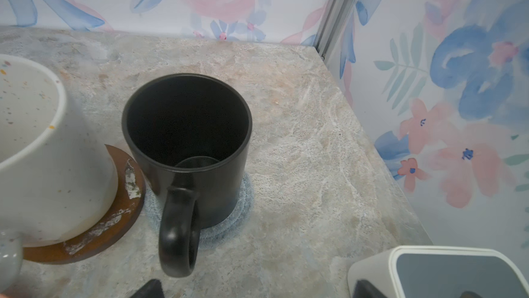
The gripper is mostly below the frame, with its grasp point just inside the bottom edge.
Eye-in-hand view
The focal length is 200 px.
left-right and up-down from the tool axis to the speckled cup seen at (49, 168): Left by 11 centimetres; up by 4 centimetres.
sideways offset of the brown round coaster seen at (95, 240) from fingertips: Left by 13 centimetres.
